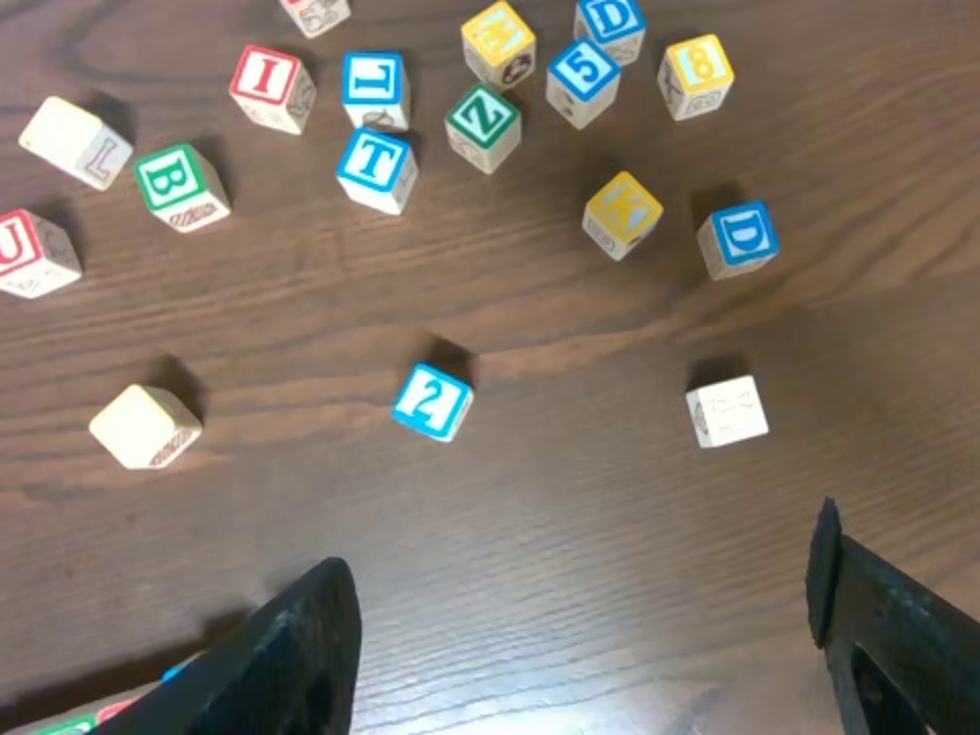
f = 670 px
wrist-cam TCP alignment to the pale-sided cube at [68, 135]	25.6 centimetres left, then 3.9 centimetres up
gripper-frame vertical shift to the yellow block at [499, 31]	8.7 centimetres up
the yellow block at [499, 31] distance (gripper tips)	34.1 centimetres
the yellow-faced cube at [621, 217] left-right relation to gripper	right
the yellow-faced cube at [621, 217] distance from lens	34.6 centimetres
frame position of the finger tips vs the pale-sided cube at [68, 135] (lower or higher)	lower
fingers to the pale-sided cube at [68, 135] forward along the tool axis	27.6 centimetres
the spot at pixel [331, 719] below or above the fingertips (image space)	below
